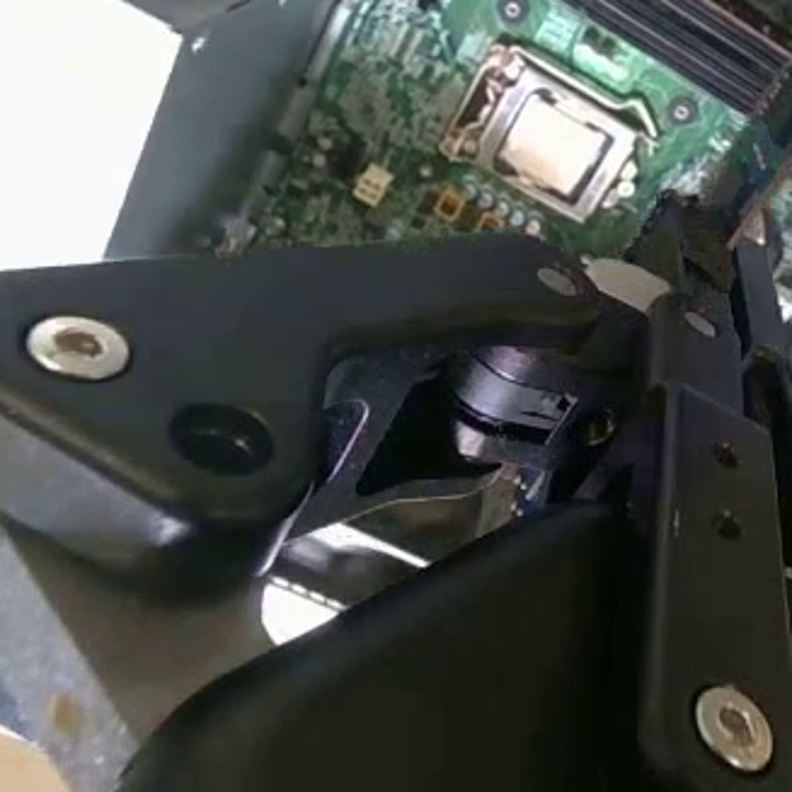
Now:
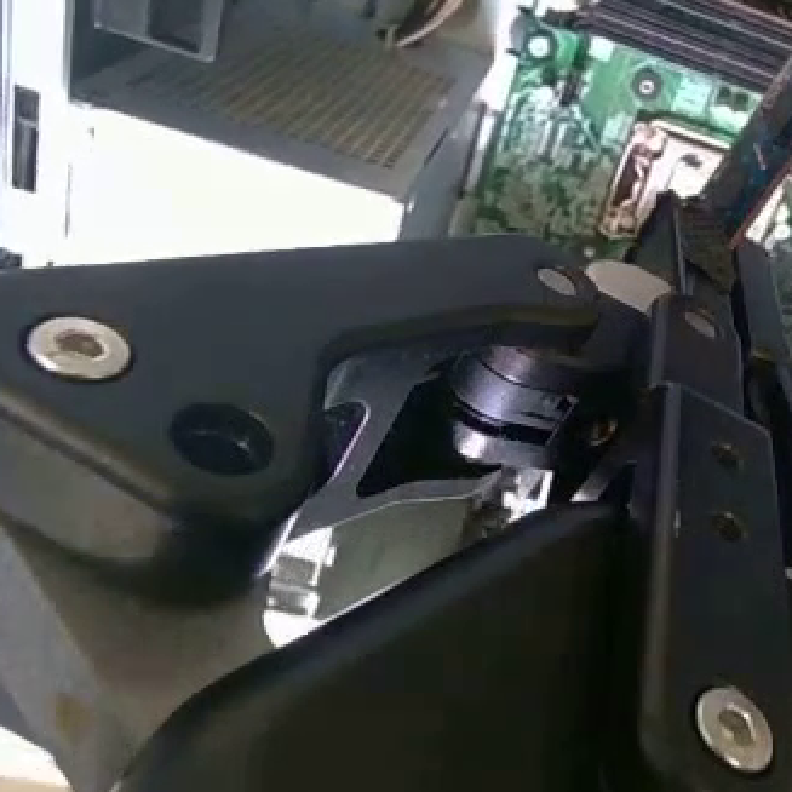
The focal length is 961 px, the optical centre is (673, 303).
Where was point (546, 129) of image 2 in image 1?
[401, 31]
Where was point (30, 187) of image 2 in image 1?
out of view
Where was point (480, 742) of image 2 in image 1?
on the gripper
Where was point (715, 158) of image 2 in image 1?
[569, 98]
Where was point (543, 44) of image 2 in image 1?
out of view
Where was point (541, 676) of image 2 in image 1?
on the gripper
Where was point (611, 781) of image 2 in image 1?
on the gripper
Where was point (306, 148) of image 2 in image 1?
out of view
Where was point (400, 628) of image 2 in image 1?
on the gripper
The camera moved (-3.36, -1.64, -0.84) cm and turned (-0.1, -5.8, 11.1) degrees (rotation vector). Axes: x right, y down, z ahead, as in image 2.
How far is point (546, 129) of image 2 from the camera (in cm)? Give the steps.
Same point in image 1: (401, 31)
Lens distortion: small
Without the rotation = (401, 31) rotated by (0.1, 5.8, -11.1) degrees = (457, 83)
Parallax in x = 457 − 546 = -89 px
Pixels from centre = 457 − 673 = -216 px
Depth = (focal length × move right − pixels from centre × move ahead) / parallax = (961 × (-3.36) − (-216) × (-0.84)) / (-89) = (-3228.96 − 181.44) / (-89) = -3410.4 / (-89) = 38.3 cm
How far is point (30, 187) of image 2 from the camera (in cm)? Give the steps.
Same point in image 1: out of view, so can't triangulate
Depth ≈ 23.0 cm
